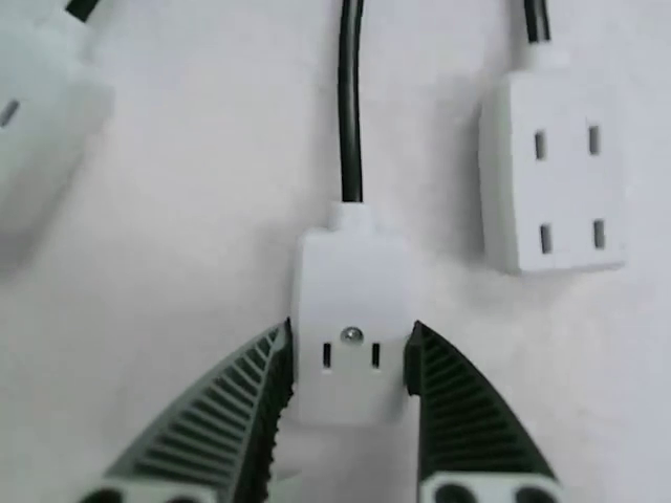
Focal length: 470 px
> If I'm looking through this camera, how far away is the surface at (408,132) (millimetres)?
124
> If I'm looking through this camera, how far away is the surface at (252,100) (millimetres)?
123
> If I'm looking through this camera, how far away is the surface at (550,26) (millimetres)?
121
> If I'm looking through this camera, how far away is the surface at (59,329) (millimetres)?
133
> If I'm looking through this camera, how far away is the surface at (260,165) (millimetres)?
125
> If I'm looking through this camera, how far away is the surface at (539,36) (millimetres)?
119
